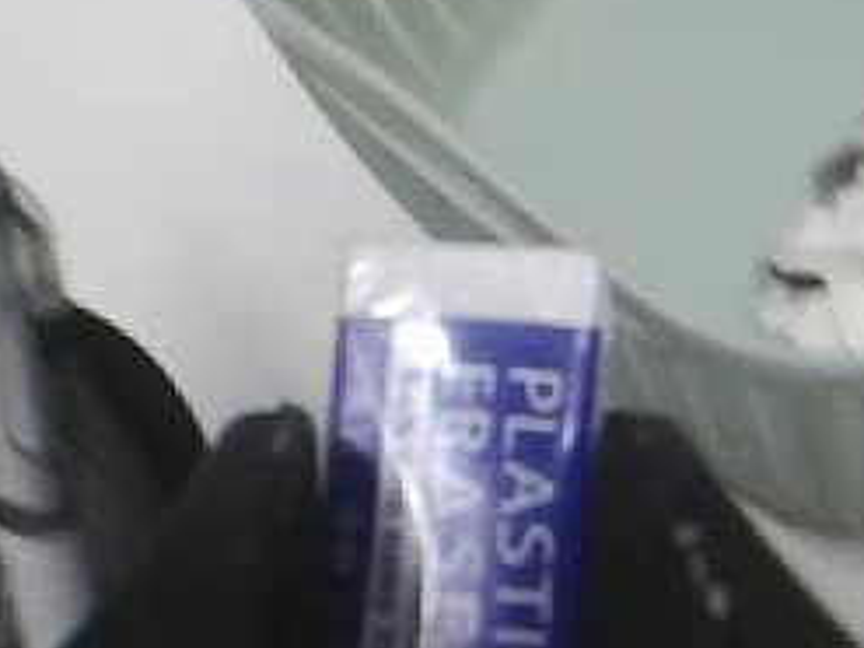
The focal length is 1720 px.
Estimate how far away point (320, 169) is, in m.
0.334
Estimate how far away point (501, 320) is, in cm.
10.3
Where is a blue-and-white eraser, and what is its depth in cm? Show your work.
Pixel: (463, 422)
Endpoints: (330, 611), (578, 622)
Size in pixels = √((578 − 330)² + (622 − 611)²) = 248 px
Actual size ≈ 1.4 cm
Depth = focal length × actual size ÷ size in pixels = 1720 × 1.4 ÷ 248 = 9.7 cm
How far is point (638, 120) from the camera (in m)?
0.323
